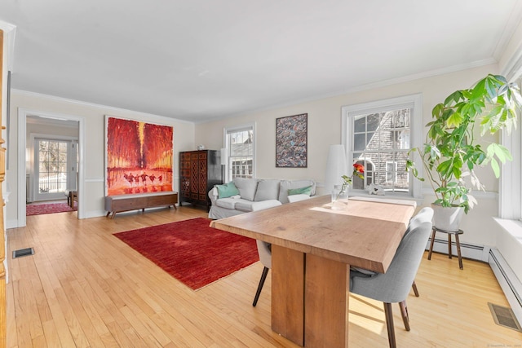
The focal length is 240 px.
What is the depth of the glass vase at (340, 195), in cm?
214.5
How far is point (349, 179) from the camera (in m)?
2.077
